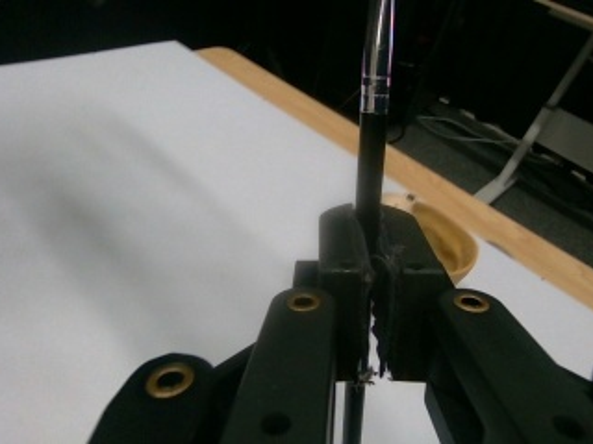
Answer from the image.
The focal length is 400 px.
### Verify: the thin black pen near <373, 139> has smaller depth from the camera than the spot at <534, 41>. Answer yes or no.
yes

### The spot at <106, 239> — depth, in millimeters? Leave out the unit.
330

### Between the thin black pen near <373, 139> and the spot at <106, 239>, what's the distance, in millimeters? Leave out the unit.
294

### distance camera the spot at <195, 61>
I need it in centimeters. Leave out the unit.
58.6

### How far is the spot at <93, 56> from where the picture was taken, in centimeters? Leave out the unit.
54.4

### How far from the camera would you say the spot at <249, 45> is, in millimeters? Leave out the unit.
1536

